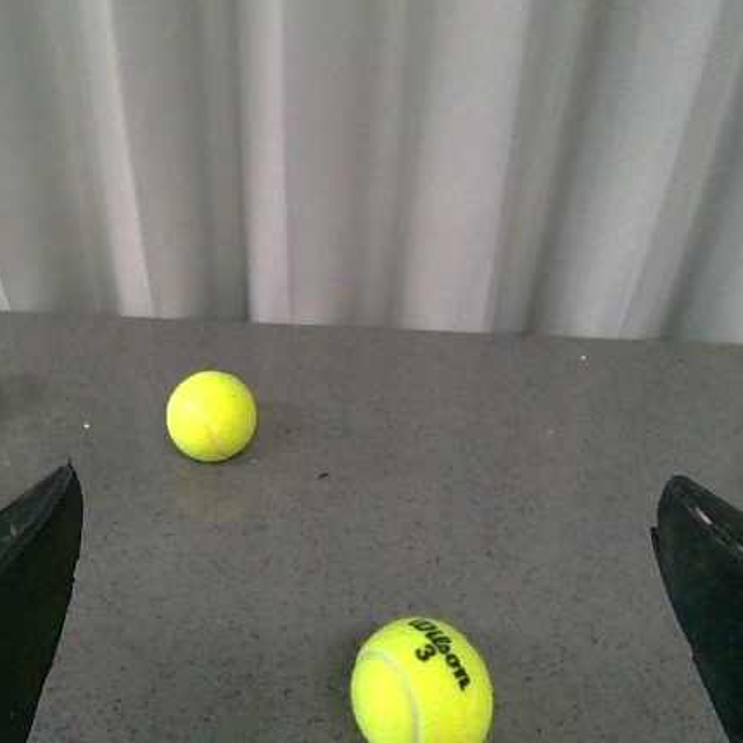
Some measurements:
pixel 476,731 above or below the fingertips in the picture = below
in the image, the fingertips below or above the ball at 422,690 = above
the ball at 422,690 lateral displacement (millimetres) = 46 to the right
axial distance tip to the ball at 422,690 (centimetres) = 10.9
